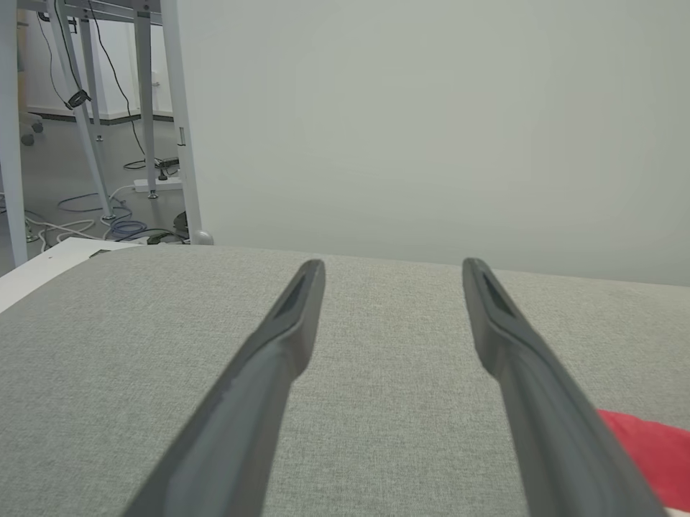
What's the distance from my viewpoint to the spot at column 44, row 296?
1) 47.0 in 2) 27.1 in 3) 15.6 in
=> 3
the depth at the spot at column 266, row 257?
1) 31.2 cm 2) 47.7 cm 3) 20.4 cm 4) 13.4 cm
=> 2
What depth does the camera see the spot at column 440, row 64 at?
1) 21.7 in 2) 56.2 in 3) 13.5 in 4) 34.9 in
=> 1
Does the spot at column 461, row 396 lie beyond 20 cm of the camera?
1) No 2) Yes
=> 2
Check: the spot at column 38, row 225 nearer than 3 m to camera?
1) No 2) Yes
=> 2
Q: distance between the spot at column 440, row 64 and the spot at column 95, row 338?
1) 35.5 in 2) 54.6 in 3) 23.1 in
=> 3
